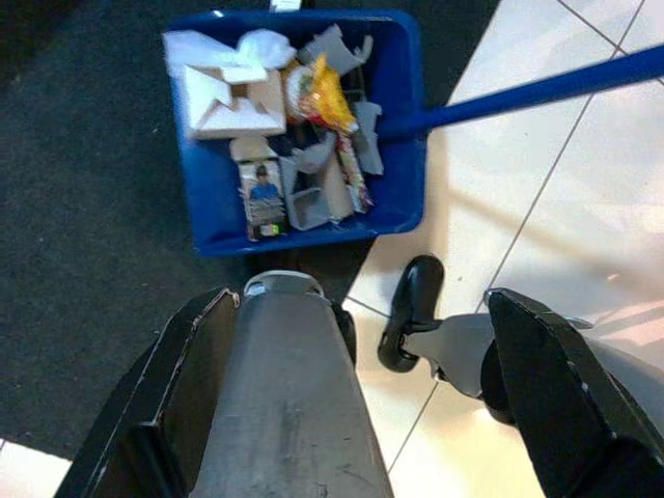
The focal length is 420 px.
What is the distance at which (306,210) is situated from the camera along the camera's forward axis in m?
0.609

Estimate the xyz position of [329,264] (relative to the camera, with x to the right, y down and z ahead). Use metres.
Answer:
(-0.012, 0.022, 0.667)

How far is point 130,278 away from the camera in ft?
2.006

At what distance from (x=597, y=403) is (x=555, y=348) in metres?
0.013

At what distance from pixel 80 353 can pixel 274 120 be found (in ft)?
1.445

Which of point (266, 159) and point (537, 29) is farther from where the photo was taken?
point (537, 29)

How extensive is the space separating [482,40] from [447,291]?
41.5cm

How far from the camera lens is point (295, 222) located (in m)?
0.588

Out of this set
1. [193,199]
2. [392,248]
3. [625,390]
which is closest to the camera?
[625,390]

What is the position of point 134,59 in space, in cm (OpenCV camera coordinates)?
(-27.9, -26.2, 57.3)

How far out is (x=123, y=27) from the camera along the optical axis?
566 mm

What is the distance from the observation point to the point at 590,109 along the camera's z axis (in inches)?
29.05

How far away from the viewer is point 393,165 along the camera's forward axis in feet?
1.967

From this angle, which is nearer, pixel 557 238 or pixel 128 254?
pixel 128 254

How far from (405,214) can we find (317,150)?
150 mm

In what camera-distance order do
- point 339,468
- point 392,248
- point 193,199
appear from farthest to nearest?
point 392,248, point 193,199, point 339,468

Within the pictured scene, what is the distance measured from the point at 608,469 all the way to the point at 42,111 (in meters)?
0.699

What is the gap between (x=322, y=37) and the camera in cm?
52.1

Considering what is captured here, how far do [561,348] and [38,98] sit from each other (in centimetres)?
68.9

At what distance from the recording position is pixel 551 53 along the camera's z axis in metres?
0.712

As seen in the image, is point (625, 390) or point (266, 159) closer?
point (625, 390)

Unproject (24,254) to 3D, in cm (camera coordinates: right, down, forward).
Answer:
(-43.6, 0.6, 58.2)

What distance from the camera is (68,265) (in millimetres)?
595
